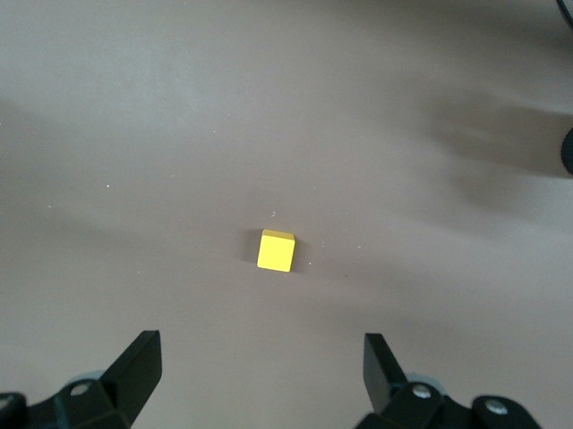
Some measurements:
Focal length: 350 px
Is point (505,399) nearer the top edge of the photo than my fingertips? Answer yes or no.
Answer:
No.
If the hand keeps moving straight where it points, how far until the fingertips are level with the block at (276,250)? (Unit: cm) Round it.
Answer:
34cm.
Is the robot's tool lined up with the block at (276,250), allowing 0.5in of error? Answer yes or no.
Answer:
No.
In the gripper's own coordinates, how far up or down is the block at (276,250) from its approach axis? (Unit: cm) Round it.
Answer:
3cm down.
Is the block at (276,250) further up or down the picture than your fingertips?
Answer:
Up.
